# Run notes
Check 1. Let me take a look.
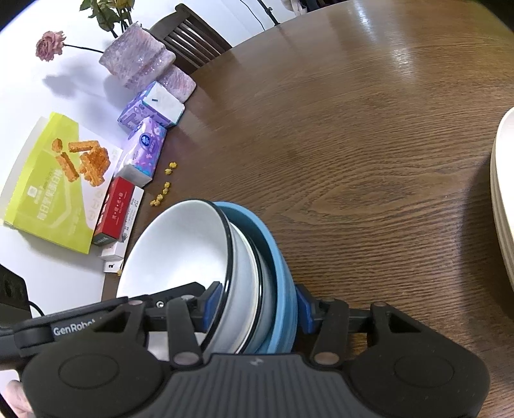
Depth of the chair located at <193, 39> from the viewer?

73.7 centimeters

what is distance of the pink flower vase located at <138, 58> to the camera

37.4 centimeters

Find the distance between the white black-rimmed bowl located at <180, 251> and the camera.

17.9 centimeters

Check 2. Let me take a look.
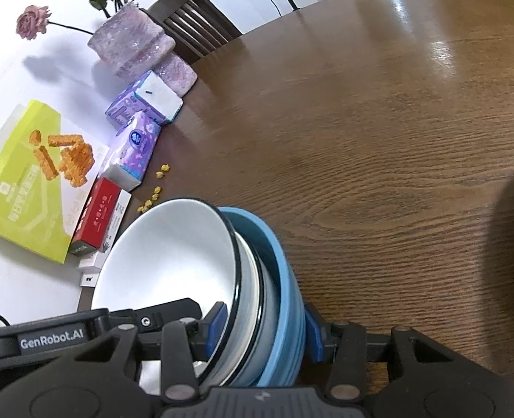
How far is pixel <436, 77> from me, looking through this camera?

22.8 centimeters

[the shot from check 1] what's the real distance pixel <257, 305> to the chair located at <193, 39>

108.6 centimeters

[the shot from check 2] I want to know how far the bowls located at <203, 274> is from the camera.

17.2 centimeters

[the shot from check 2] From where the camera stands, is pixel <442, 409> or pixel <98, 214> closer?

pixel <442, 409>

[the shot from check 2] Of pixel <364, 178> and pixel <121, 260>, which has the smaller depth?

pixel <121, 260>

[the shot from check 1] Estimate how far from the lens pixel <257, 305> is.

11.4 centimeters

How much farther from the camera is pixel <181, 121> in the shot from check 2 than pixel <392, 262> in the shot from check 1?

33.5 centimeters

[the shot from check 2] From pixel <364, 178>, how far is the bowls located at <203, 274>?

14.4 centimeters

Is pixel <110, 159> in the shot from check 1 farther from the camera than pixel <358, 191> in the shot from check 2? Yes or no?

yes

